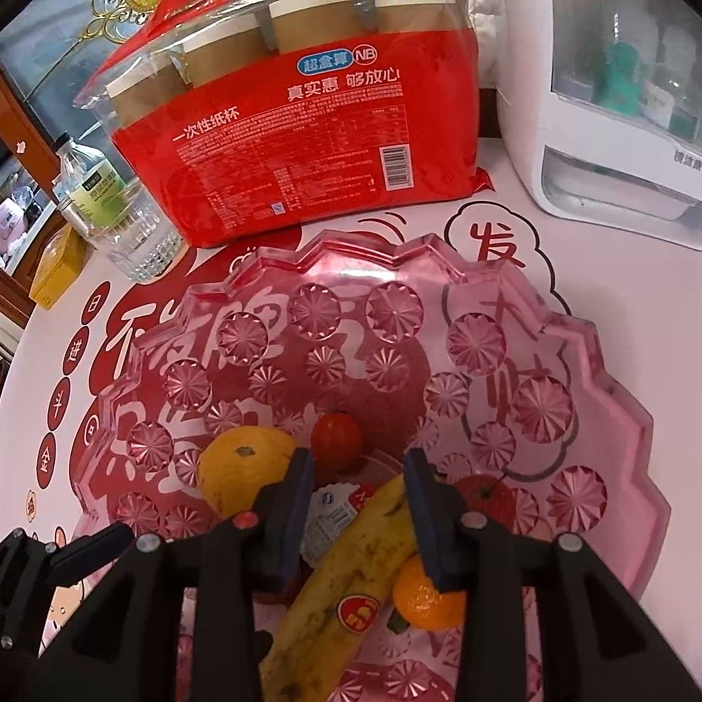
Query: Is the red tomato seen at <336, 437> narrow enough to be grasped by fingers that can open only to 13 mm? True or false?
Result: False.
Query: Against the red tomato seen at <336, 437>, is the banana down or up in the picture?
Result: Down.
